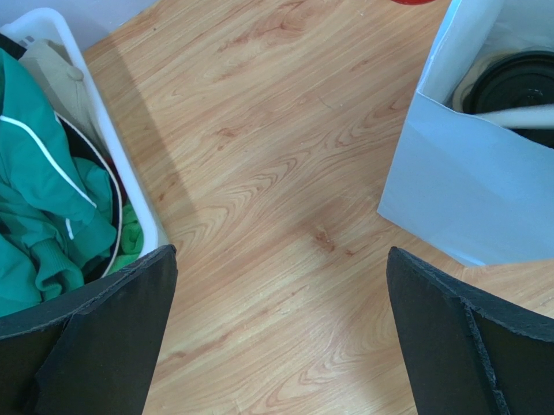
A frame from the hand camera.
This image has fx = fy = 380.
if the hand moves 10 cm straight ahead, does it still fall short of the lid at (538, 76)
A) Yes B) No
A

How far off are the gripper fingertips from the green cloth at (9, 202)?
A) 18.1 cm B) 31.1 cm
B

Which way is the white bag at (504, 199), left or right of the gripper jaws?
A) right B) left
A

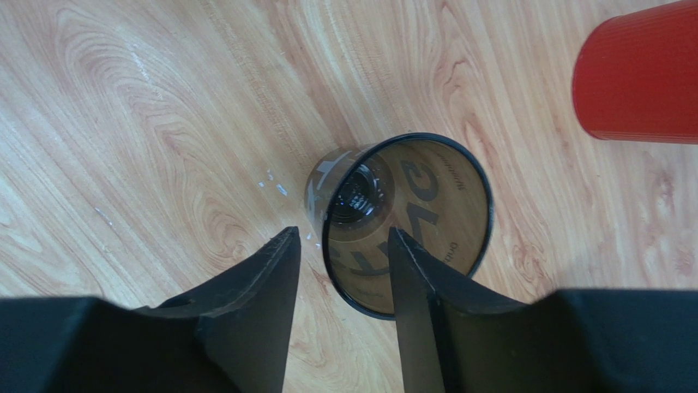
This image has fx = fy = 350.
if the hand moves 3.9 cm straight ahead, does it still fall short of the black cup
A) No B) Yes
B

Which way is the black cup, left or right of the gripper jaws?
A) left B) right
B

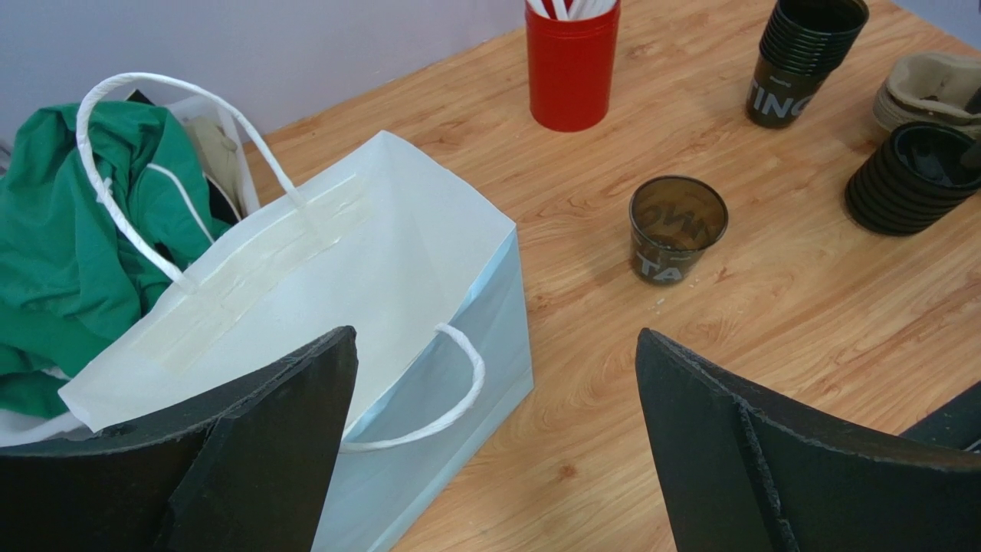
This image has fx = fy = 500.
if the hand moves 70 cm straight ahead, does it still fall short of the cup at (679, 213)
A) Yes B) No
B

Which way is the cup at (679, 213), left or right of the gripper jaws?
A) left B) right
B

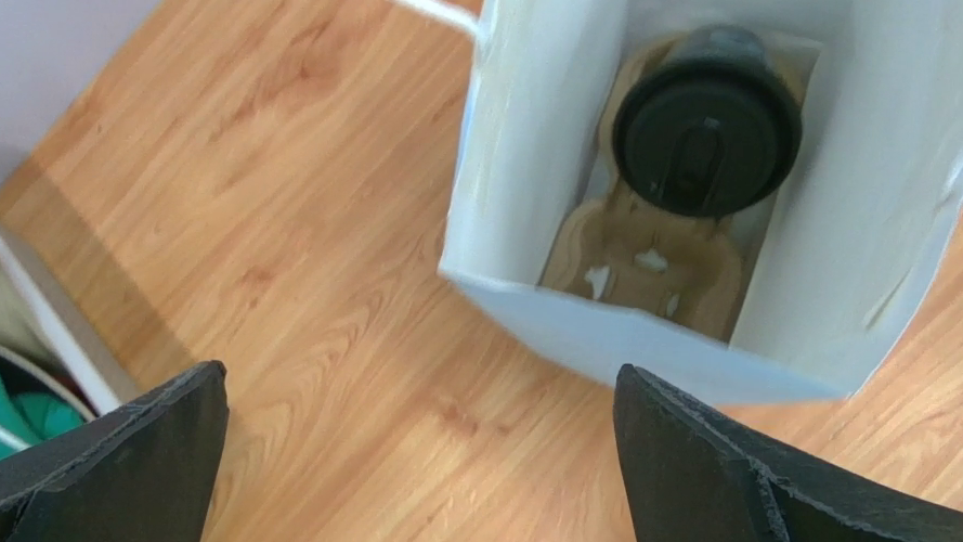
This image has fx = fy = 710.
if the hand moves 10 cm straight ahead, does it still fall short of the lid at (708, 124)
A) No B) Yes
B

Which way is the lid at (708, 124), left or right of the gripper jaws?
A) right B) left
A

